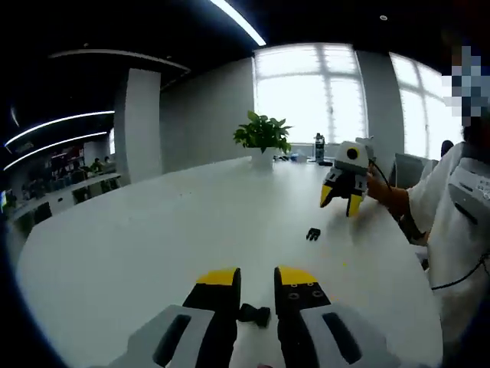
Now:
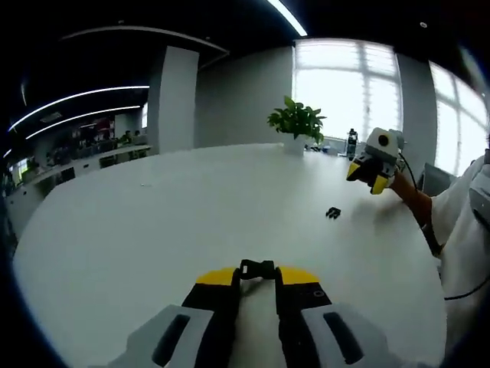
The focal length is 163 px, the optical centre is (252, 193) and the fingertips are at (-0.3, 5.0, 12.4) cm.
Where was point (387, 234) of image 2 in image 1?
[368, 238]
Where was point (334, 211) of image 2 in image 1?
[313, 233]
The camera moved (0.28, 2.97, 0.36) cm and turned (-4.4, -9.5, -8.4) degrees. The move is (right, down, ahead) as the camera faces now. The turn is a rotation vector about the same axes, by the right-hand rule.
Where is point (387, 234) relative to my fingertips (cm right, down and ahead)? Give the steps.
In image 1: (368, 238)
Lens distortion: too large to triangulate
Estimated depth ≈ 18.8 cm
Right of the camera ≈ 21.5 cm
Down from the camera ≈ 6.6 cm
From the fingertips = (right, down, depth) - fingertips = (21.5, 6.6, 18.8) - (-0.3, 5.0, 12.4) = (21.8, 1.6, 6.4) cm
If I closed now, would that point be between the fingertips? no
